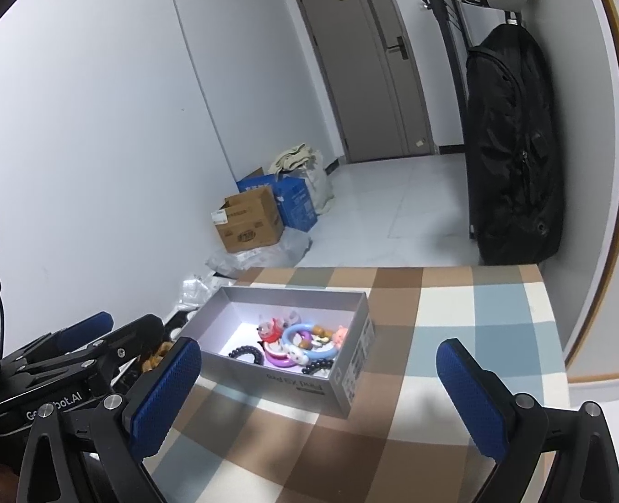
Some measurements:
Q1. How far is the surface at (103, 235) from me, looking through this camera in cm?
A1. 82.6cm

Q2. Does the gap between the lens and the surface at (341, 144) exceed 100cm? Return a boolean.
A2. True

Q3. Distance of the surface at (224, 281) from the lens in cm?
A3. 116.4cm

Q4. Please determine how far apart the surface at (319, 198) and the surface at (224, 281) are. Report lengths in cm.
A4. 78.9cm

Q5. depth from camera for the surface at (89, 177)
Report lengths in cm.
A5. 75.9cm

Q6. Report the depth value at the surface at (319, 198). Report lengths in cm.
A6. 166.4cm

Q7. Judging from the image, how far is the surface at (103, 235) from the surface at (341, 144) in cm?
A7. 219.5cm

